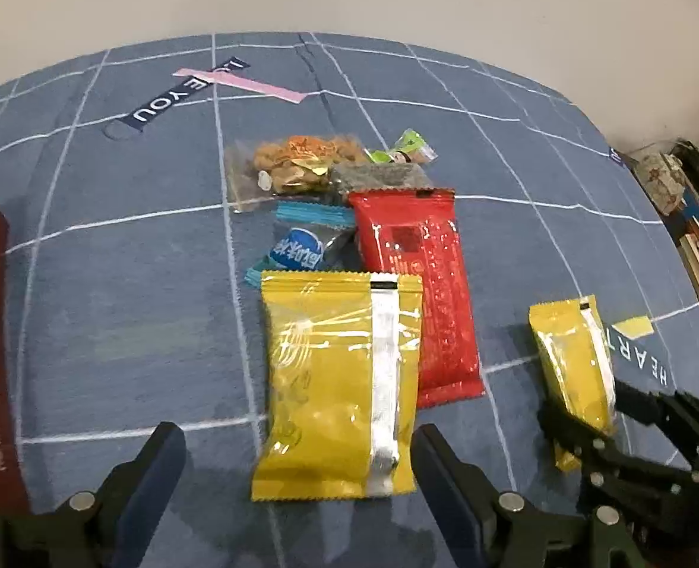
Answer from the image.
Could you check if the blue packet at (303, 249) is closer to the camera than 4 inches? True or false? False
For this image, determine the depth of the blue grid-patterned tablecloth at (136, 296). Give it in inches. I'd say 6.5 inches.
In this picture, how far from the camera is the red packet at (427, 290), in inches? Approximately 6.9 inches.
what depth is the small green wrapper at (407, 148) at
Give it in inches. About 10.1 inches from the camera.
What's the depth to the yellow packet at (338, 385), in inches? The camera is 5.7 inches from the yellow packet at (338, 385).
